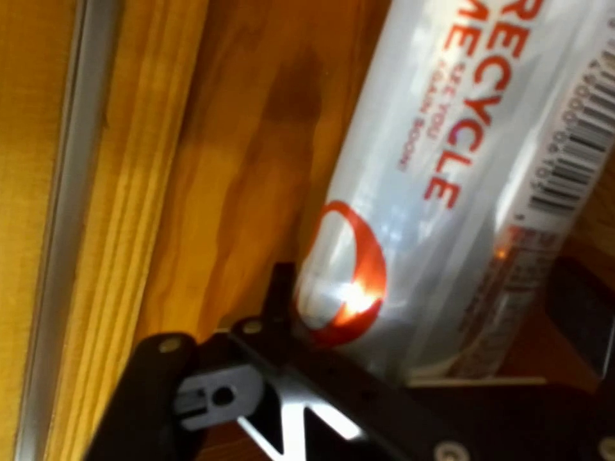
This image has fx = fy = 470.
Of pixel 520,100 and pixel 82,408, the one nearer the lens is pixel 520,100.
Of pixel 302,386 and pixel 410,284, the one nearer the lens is pixel 302,386.
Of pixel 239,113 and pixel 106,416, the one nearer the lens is pixel 106,416.
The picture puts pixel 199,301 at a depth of 0.244 meters.
